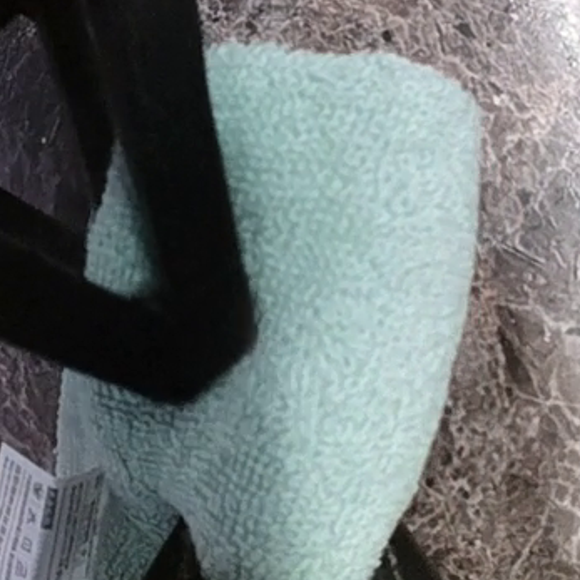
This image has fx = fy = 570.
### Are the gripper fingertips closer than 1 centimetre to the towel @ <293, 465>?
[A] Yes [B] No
B

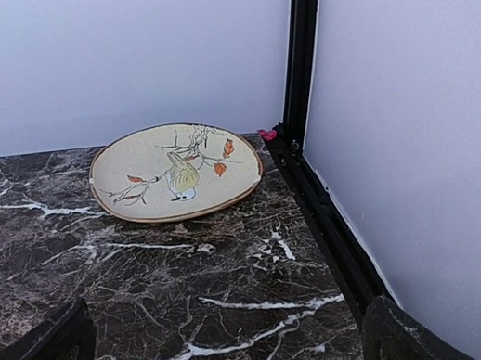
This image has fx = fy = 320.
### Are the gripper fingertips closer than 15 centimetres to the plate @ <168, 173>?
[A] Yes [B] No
B

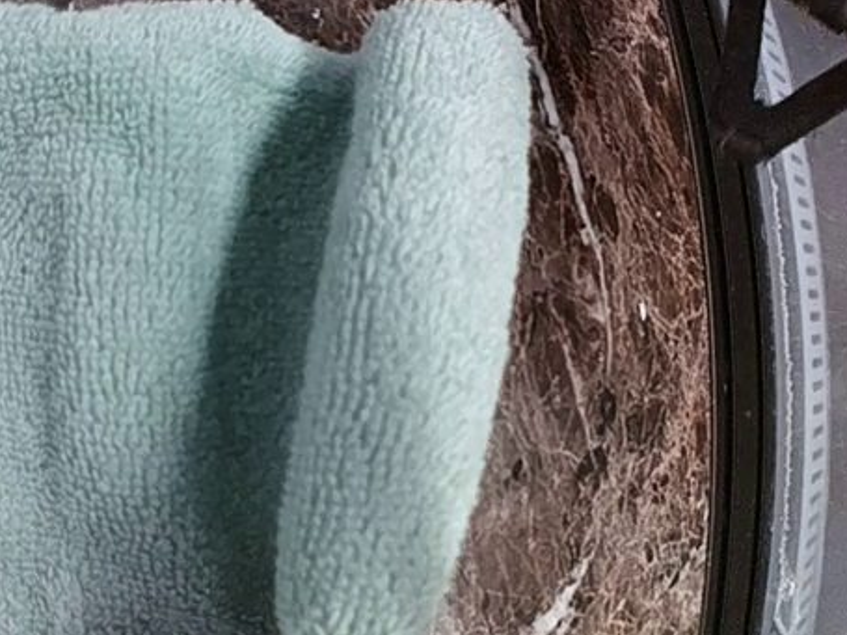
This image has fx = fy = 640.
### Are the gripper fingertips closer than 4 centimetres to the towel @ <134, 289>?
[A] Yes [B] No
B

